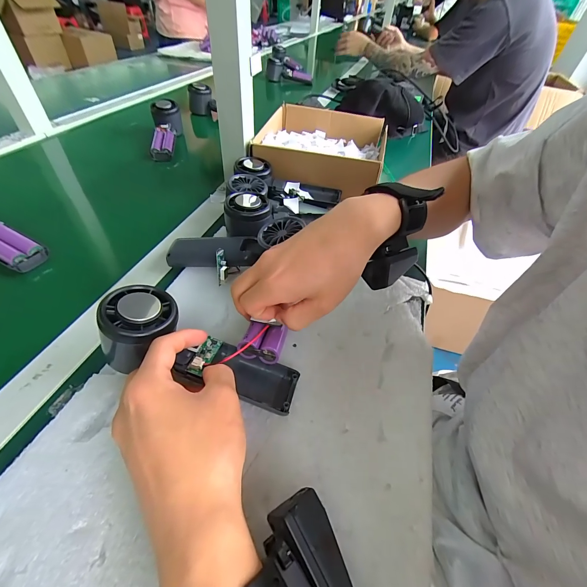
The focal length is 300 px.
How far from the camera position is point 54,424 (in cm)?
22.2

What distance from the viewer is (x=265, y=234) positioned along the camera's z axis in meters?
0.313

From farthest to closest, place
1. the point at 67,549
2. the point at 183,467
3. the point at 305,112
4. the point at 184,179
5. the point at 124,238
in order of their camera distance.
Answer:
1. the point at 124,238
2. the point at 184,179
3. the point at 305,112
4. the point at 67,549
5. the point at 183,467

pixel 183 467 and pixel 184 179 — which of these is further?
pixel 184 179

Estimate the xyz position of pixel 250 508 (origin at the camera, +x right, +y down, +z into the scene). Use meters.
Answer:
(-0.029, 0.145, 0.199)

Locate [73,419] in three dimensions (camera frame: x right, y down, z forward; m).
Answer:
(-0.168, 0.096, 0.225)

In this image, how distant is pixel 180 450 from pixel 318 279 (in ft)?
0.462

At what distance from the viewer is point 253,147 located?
1.455 ft

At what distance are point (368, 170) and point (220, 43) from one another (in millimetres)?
245

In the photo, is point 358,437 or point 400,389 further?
point 400,389

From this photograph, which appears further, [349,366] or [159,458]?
[349,366]

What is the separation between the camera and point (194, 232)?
0.409 m

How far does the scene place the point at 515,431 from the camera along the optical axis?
233 millimetres

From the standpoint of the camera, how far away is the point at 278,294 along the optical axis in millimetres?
229

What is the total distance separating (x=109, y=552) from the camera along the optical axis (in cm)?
17.7

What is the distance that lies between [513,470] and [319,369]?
0.536 ft

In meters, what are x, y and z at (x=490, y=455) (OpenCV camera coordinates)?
(0.159, 0.131, 0.239)

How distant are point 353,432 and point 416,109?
28.86 inches

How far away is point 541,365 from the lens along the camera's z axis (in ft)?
0.735

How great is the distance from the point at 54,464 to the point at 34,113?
660mm

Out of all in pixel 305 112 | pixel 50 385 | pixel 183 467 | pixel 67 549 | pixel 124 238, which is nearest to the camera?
pixel 183 467

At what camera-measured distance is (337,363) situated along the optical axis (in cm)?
27.8

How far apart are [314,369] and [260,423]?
0.066 m
